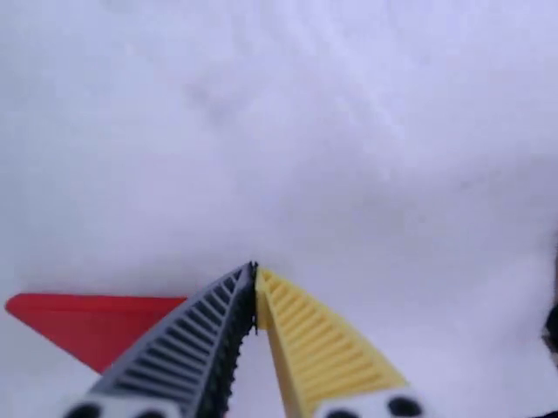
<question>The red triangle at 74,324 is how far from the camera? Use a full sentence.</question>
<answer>Along the camera's viewing axis, the red triangle at 74,324 is 5 inches out.</answer>
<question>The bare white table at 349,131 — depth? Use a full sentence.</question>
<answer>The estimated depth of the bare white table at 349,131 from the camera is 5 inches.</answer>
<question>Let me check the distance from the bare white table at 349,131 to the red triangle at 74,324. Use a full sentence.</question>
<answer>Going straight from the bare white table at 349,131 to the red triangle at 74,324 covers 5 inches.</answer>
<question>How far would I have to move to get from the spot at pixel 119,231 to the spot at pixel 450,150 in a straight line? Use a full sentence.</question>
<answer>The actual distance between the spot at pixel 119,231 and the spot at pixel 450,150 is close to 4 inches.</answer>
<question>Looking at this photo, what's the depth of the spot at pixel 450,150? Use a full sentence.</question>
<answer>The distance between the camera and the spot at pixel 450,150 comes out to 5 inches.</answer>
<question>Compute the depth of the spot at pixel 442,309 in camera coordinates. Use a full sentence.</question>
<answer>The z-distance from the camera to the spot at pixel 442,309 is 6 inches.</answer>
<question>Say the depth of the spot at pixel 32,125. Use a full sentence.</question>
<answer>The spot at pixel 32,125 appears at a camera distance of 5 inches.</answer>
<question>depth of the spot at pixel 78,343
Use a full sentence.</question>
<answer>The spot at pixel 78,343 lies at roughly 6 inches from the camera.</answer>
